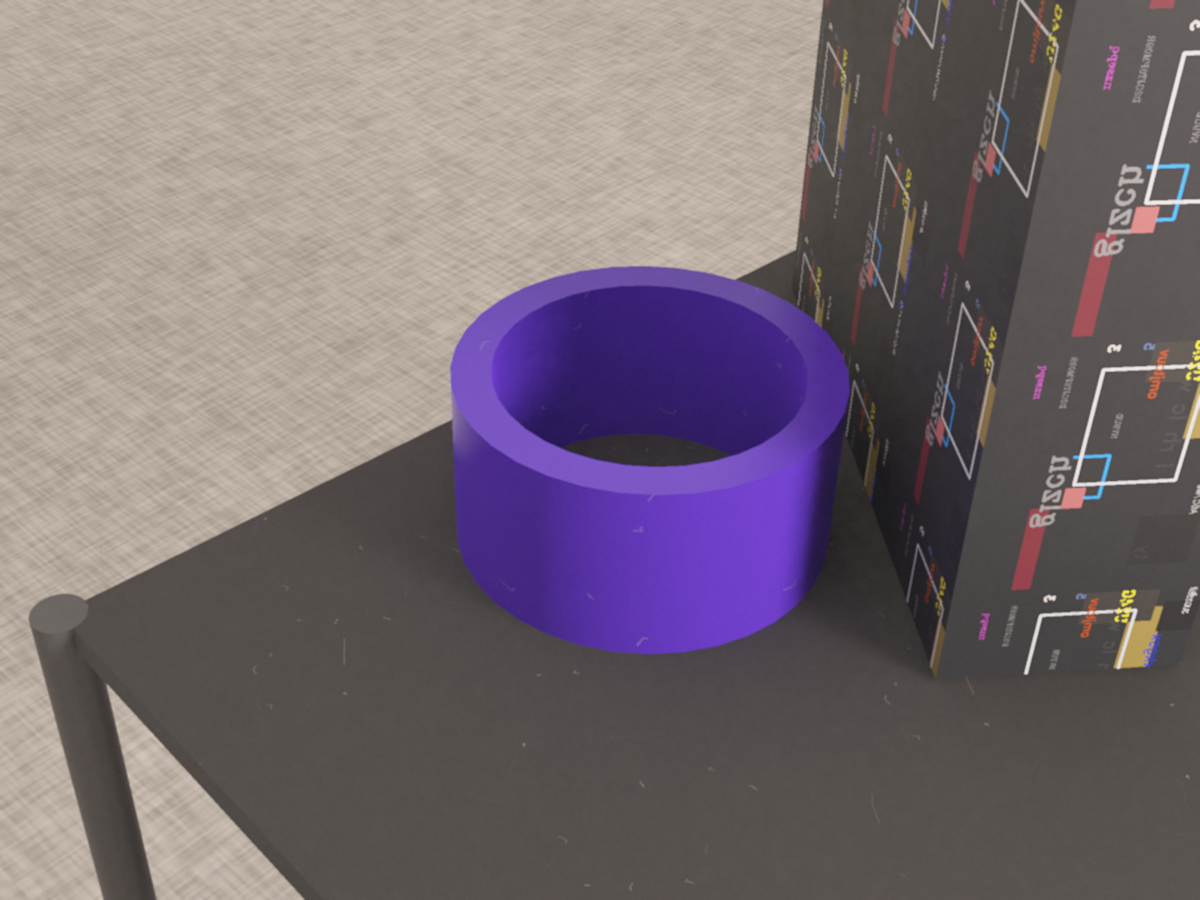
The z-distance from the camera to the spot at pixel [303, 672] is 373 millimetres.
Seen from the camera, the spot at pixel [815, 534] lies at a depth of 386 millimetres.
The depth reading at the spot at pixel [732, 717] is 364 millimetres.
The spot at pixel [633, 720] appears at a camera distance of 363 millimetres.
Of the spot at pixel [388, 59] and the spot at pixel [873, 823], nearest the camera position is the spot at pixel [873, 823].
